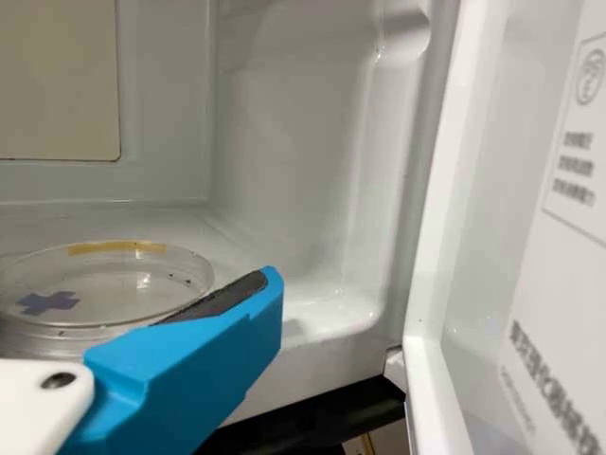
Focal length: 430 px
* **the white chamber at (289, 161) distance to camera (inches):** 11
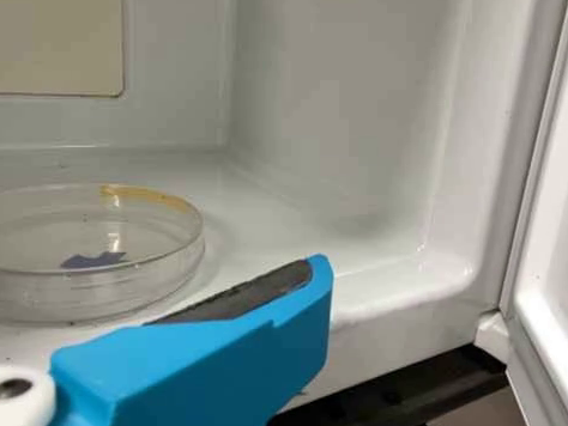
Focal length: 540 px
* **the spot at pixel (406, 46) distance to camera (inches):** 10
